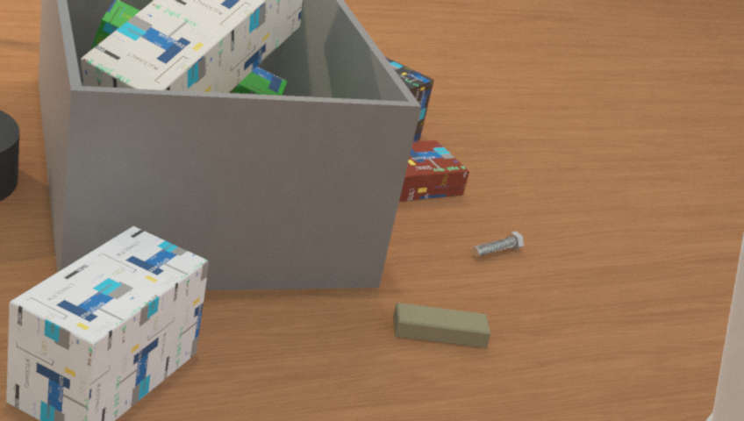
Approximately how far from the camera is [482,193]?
1.101 metres

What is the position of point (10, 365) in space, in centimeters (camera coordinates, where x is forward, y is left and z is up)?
(69.7, 23.2, -9.9)

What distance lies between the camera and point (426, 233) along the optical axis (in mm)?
1009

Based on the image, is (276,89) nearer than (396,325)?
No

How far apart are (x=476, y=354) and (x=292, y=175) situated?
0.203 m

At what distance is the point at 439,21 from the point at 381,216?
71.5cm

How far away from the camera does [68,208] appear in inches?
31.13

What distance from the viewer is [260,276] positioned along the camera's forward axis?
874 millimetres

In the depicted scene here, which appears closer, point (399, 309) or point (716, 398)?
point (716, 398)

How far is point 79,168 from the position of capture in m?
0.777

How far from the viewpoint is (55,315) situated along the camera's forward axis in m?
0.670

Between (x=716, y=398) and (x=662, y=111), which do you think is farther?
(x=662, y=111)

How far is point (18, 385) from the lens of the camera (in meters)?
0.700

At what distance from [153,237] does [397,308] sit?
210 mm

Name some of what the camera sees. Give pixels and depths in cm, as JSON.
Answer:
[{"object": "bolt", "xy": [500, 245], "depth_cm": 99.5}, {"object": "box", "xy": [104, 329], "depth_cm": 66.7}]

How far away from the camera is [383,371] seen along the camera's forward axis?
0.818 meters

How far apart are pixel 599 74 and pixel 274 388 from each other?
2.777 feet

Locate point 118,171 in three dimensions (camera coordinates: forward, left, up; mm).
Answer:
(787, 184, 28)
